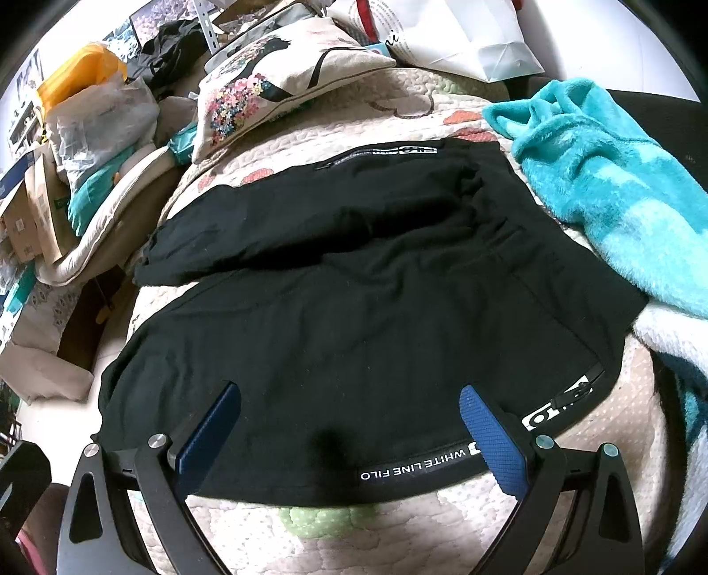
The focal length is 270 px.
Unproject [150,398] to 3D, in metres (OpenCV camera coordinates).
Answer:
(-0.173, 0.081, 0.178)

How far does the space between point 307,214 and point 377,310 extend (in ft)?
0.345

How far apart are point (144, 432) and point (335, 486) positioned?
0.558ft

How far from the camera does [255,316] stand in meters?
0.200

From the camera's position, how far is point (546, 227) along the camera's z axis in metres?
0.172

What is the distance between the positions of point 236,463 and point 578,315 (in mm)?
240

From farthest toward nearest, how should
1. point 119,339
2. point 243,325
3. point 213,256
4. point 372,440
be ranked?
1. point 119,339
2. point 213,256
3. point 243,325
4. point 372,440

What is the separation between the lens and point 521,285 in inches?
6.26

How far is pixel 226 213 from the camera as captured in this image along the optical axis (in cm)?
29.8

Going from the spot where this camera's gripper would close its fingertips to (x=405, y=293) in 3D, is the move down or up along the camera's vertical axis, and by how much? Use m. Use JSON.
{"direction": "up", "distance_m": 0.044}

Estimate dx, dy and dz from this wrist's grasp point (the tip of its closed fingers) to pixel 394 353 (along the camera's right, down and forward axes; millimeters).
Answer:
(25, -7, 30)

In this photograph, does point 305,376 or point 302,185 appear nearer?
point 305,376

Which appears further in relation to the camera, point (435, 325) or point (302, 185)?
point (302, 185)

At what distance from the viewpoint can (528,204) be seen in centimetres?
19.0

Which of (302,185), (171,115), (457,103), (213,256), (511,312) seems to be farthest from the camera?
(171,115)

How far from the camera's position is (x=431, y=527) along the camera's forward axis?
0.327ft

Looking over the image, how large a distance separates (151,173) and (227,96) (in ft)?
0.788

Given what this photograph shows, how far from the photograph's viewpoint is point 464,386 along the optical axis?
13.8 centimetres

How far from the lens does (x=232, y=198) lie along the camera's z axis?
31.5cm

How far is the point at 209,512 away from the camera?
121 millimetres

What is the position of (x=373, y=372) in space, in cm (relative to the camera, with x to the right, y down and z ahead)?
(1.3, 4.0, 15.6)

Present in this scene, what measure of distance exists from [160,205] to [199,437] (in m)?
0.605

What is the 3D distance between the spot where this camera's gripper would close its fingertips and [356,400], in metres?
0.026

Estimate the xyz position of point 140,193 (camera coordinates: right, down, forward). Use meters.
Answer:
(-0.449, -0.239, 0.418)

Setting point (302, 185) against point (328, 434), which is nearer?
point (328, 434)

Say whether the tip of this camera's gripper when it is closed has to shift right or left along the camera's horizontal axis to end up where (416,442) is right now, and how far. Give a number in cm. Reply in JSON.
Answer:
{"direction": "right", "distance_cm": 3.3}

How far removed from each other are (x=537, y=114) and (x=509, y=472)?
0.365 metres
